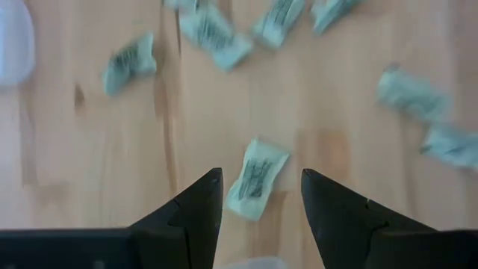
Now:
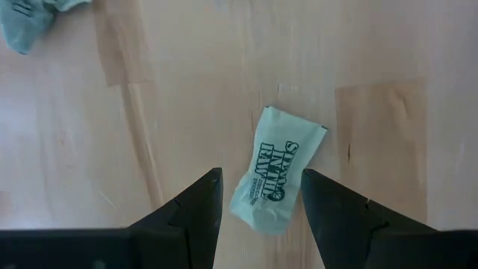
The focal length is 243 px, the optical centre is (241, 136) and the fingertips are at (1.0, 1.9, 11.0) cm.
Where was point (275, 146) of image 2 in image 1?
[257, 162]
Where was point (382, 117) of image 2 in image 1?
[324, 150]
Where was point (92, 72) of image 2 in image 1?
[146, 110]
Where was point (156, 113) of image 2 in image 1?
[183, 137]
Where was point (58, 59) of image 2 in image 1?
[127, 101]
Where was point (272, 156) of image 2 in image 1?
[255, 168]
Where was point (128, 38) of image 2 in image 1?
[172, 92]
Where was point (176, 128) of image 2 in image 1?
[195, 148]
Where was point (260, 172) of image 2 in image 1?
[246, 178]
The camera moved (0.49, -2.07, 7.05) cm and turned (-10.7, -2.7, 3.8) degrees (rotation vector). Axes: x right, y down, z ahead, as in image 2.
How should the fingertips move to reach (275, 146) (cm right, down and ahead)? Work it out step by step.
Match in image 1: (257, 162)
Lens distortion: small
Corrected for the turn = (257, 162) rotated by (10.7, 2.7, -3.8) degrees = (269, 115)
Parallax in y = 115 − 146 = -31 px
Pixels from centre = 115 − 136 = -21 px
Depth = (focal length × move down − pixels from centre × move ahead) / parallax = (243 × (-2.07) − (-21) × 7.05) / (-31) = (-503.01 − (-148.05)) / (-31) = -354.96 / (-31) = 11.5 cm
Right of the camera = (x − centre x) × depth / focal length = (275 − 241) × 11.5 / 243 = 1.6 cm
Down from the camera = (y − centre y) × depth / focal length = (146 − 136) × 11.5 / 243 = 0.5 cm
Offset = (right, down, depth) − fingertips = (1.6, 0.5, 11.5) − (1.0, 1.9, 11.0) = (0.6, -1.4, 0.5) cm
Between the fingers? maybe
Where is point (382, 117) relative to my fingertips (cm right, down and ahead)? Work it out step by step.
Match in image 1: (324, 150)
Lens distortion: small
Corrected for the turn = (324, 150) rotated by (10.7, 2.7, -3.8) degrees = (337, 98)
Parallax in x = 337 − 382 = -45 px
Pixels from centre = 337 − 241 = 96 px
Depth = (focal length × move right − pixels from centre × move ahead) / parallax = (243 × 0.49 − 96 × 7.05) / (-45) = (119.07 − 676.8) / (-45) = -557.73 / (-45) = 12.4 cm
Right of the camera = (x − centre x) × depth / focal length = (382 − 241) × 12.4 / 243 = 7.2 cm
Down from the camera = (y − centre y) × depth / focal length = (117 − 136) × 12.4 / 243 = -1.0 cm
Offset = (right, down, depth) − fingertips = (7.2, -1.0, 12.4) − (1.0, 1.9, 11.0) = (6.2, -2.9, 1.4) cm
Between the fingers? no
